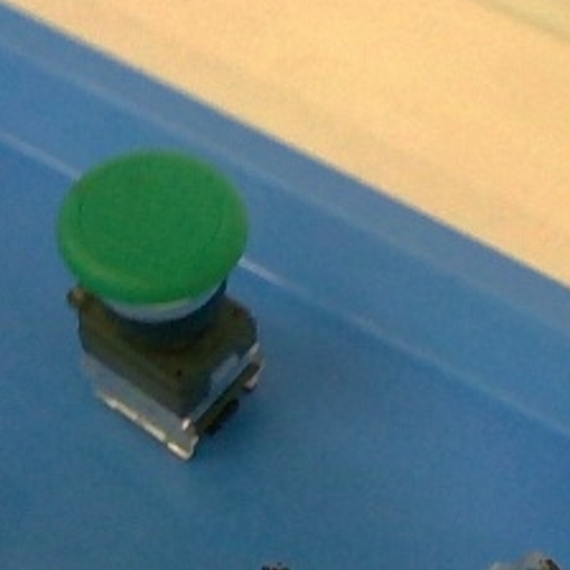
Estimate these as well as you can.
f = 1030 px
Q1. What's the grasp width for the green button? No need to be exact.
A1. I'd say 4 cm.

